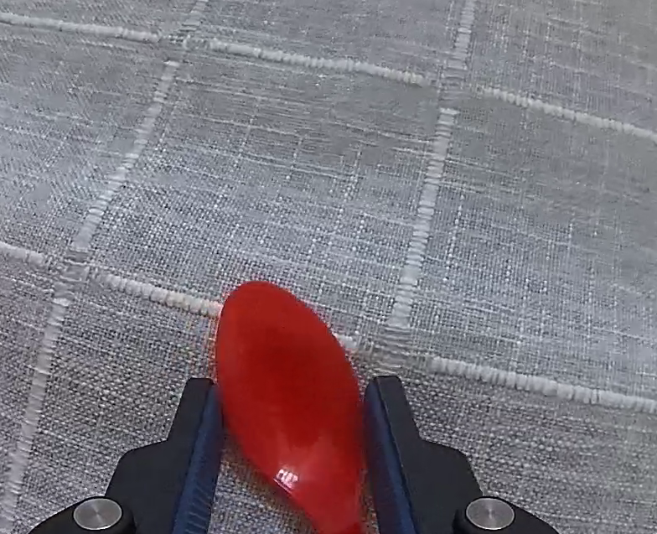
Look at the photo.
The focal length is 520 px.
What distance is the surface at x=462, y=204 from the camera at? Tell me briefly.
=> The surface at x=462, y=204 has a depth from the camera of 11.3 centimetres.
camera to the surface at x=525, y=472 distance pls
Tell me briefly.
=> The surface at x=525, y=472 sits 10.2 centimetres from the camera.
What is the distance between the camera and the red plastic spoon at x=301, y=411? Tell me briefly.
=> Looking through the camera, the red plastic spoon at x=301, y=411 is about 10.4 centimetres away.
How far does the camera sit from the surface at x=350, y=331? Tell me briefly.
=> The depth of the surface at x=350, y=331 is 10.8 centimetres.
What's the camera's distance to the surface at x=153, y=95? Tell me briefly.
=> Measured from the camera, the surface at x=153, y=95 is 12.0 centimetres away.
